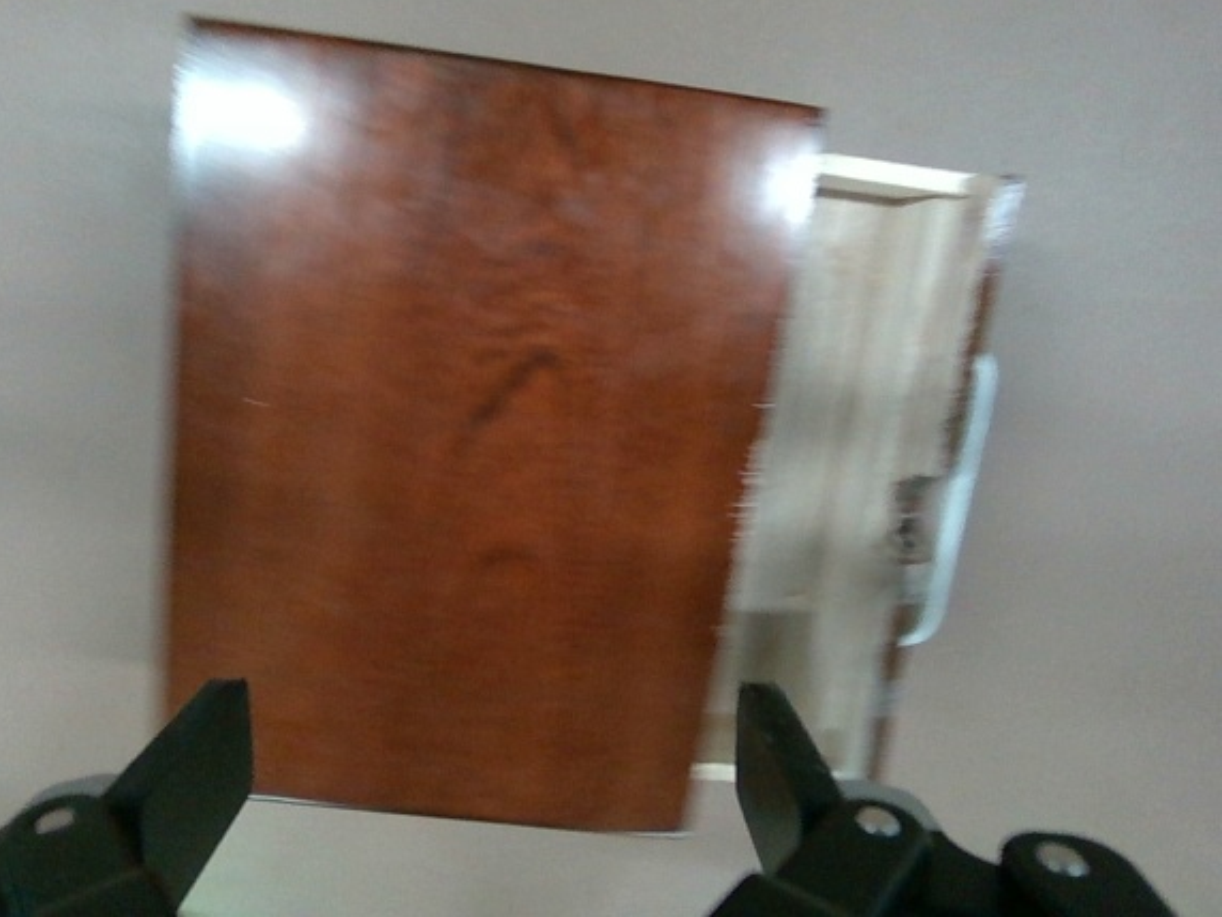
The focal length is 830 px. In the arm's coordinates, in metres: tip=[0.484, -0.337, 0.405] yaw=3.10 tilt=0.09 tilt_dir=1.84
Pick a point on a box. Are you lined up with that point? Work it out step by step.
Box: pixel (475, 428)
Going straight down, the gripper lands at: (508, 477)
Gap right in the picture ≈ -0.013 m
Gap up in the picture ≈ 0.022 m
Picture right, in the arm's axes = (cos(yaw), sin(yaw)) = (cos(3.10), sin(3.10)) = (-0.999, 0.042)
Picture up, in the arm's axes = (-sin(yaw), cos(yaw)) = (-0.042, -0.999)
Move = gap right * picture right + gap up * picture up = -0.013 * (-0.999, 0.042) + 0.022 * (-0.042, -0.999) = (0.012, -0.023) m
Target = tip + move = (0.484, -0.337) + (0.012, -0.023) = (0.496, -0.360) m
Length of the move = sqrt(0.012^2 + (-0.023)^2) = 0.026 m
Lined up (within 0.02 m)? 0.026 >= 0.02, so no
